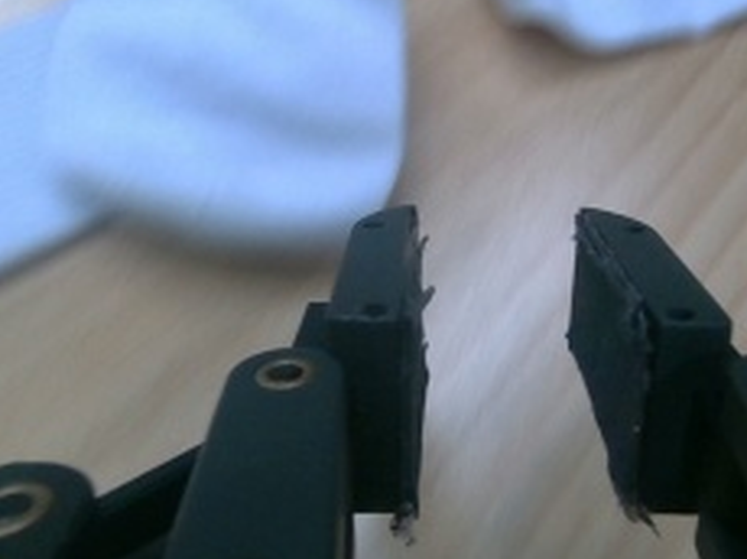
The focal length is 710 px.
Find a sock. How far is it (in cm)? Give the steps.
Pixel: (225, 115)
Edges: (50, 73), (401, 73)
Apparent size = 401 - 50 = 351 px
True size ≈ 8.2 cm
Depth = focal length × true size / apparent size = 710 × 8.2 / 351 = 16.6 cm
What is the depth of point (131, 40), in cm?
16.3
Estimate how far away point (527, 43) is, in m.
0.190
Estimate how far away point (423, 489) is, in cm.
13.4
